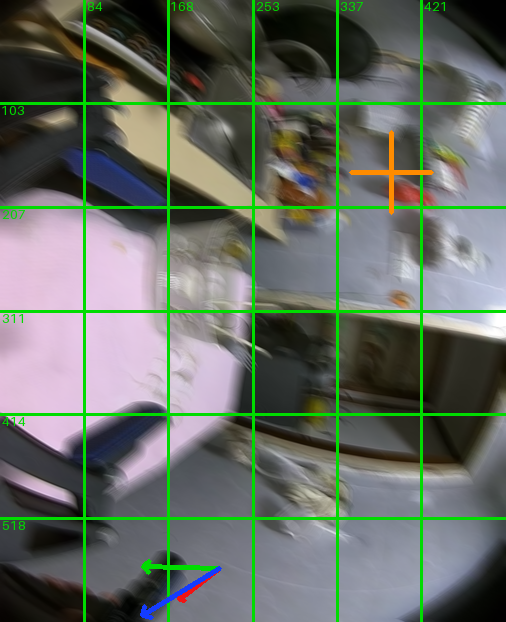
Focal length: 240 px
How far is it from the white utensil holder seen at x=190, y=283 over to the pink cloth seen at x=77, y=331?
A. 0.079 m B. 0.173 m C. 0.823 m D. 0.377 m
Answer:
B. 0.173 m
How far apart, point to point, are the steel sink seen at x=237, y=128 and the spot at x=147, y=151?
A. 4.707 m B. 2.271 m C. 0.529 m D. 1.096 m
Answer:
C. 0.529 m
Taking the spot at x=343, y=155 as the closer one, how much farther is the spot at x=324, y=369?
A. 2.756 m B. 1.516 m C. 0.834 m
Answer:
C. 0.834 m
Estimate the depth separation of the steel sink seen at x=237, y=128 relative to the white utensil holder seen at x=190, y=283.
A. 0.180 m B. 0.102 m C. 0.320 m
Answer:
C. 0.320 m
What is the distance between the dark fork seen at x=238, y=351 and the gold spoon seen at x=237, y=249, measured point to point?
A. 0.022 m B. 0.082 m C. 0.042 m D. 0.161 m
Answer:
D. 0.161 m
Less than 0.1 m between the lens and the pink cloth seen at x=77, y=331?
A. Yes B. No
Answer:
B. No
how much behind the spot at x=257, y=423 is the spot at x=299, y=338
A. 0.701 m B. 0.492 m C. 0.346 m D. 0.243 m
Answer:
B. 0.492 m
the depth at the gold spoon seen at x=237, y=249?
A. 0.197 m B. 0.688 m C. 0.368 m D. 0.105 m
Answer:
C. 0.368 m
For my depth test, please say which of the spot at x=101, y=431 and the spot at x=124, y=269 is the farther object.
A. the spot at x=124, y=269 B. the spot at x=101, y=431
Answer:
A. the spot at x=124, y=269
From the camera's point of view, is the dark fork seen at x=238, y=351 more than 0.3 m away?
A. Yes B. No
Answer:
A. Yes
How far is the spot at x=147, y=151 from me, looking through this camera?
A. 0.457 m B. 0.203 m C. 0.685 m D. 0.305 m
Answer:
D. 0.305 m
